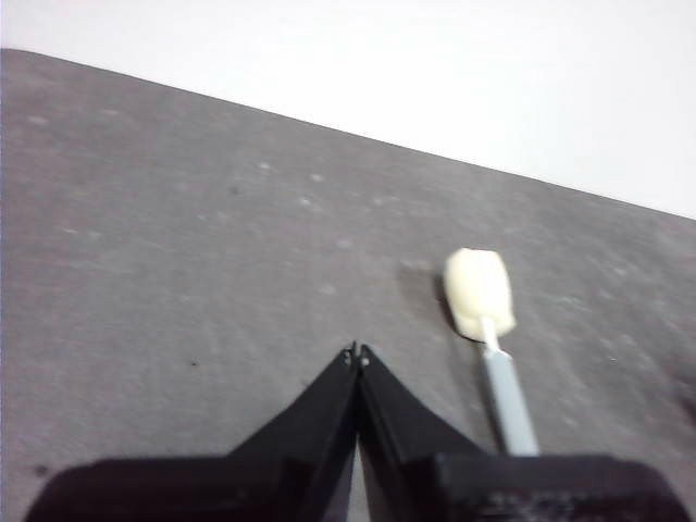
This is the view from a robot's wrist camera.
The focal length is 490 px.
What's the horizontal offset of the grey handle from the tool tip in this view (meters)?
right by 0.109m

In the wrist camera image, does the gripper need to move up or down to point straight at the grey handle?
down

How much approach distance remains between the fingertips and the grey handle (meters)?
0.189m

